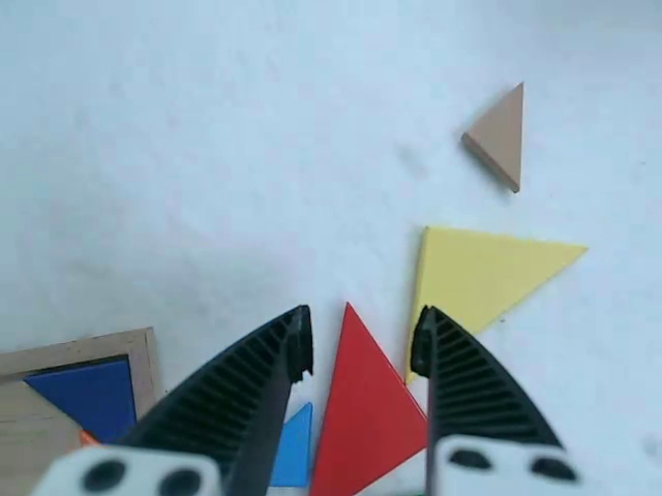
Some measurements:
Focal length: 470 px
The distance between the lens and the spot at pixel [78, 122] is twenty-two centimetres.
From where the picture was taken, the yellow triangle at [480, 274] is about twenty centimetres away.
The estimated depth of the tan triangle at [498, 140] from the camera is twenty centimetres.
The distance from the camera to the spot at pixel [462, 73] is twenty-one centimetres.
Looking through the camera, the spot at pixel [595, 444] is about twenty centimetres away.
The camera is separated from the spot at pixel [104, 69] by twenty-two centimetres.
